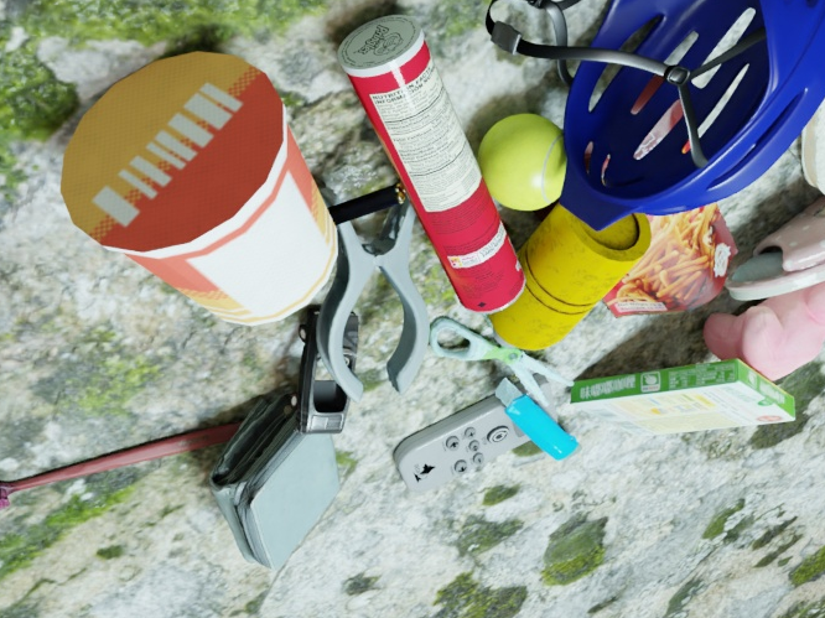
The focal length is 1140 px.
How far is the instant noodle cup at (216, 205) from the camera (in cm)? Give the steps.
Edge pixels: (62, 198), (324, 198)
Actual size across the view: about 14.9 cm
Size in pixels = 324 - 62 = 262 px
Distance from the camera = focal length * actual size / size in pixels = 1140 * 14.9 / 262 = 64.8 cm
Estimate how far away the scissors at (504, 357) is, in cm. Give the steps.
Edge pixels: (433, 321), (565, 389)
Actual size across the view: about 12.3 cm
Size in pixels = sqrt((565 - 433)^2 + (389 - 321)^2) = 148 px
Distance from the camera = focal length * actual size / size in pixels = 1140 * 12.3 / 148 = 94.7 cm
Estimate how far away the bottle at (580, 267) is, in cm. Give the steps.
Edge pixels: (640, 214), (514, 346)
Actual size across the view: about 13.5 cm
Size in pixels = sqrt((640 - 514)^2 + (346 - 214)^2) = 182 px
Distance from the camera = focal length * actual size / size in pixels = 1140 * 13.5 / 182 = 84.6 cm
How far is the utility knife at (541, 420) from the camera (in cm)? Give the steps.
Edge pixels: (497, 387), (569, 455)
Actual size across the view: about 8.8 cm
Size in pixels = sqrt((569 - 497)^2 + (455 - 387)^2) = 99 px
Distance from the camera = focal length * actual size / size in pixels = 1140 * 8.8 / 99 = 101.3 cm
